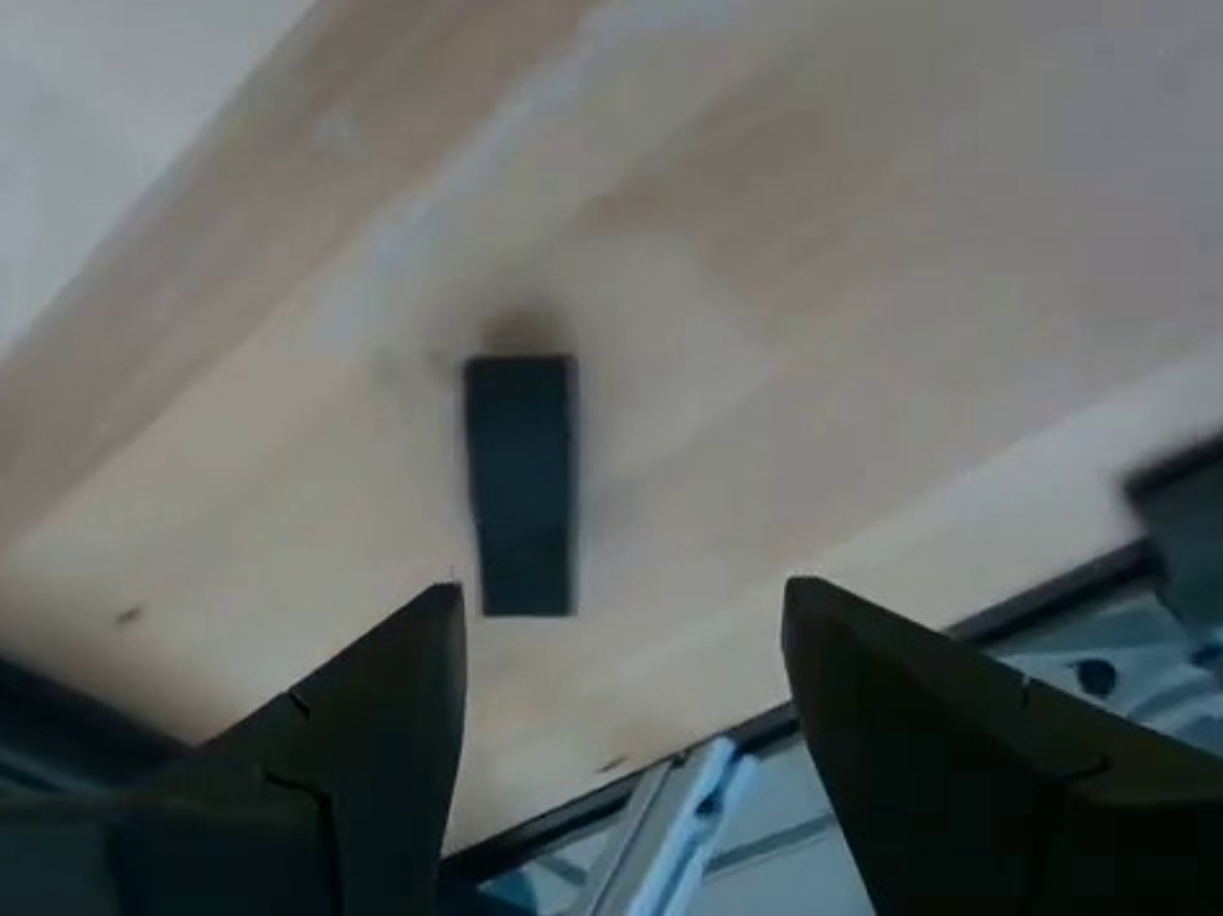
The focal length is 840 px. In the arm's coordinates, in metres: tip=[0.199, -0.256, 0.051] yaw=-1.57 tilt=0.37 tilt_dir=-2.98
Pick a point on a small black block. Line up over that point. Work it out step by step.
Small black block: at (522, 483)
Going straight down, the gripper lands at: (576, 336)
Offset right in the image: about -0.012 m
Offset up in the image: about -0.023 m
Image right, in the arm's axes = (cos(yaw), sin(yaw)) = (cos(-1.57), sin(-1.57)) = (0.001, -1.000)
Image up, in the arm's axes = (-sin(yaw), cos(yaw)) = (1.000, 0.001)
Move = offset right * image right + offset up * image up = -0.012 * (0.001, -1.000) + (-0.023) * (1.000, 0.001) = (-0.023, 0.012) m
Goal = tip + move = (0.199, -0.256) + (-0.023, 0.012) = (0.176, -0.244) m
Distance to move = sqrt((-0.023)^2 + 0.012^2) = 0.026 m
Lined up before moving (within 0.02 m)? 0.026 >= 0.02, so no
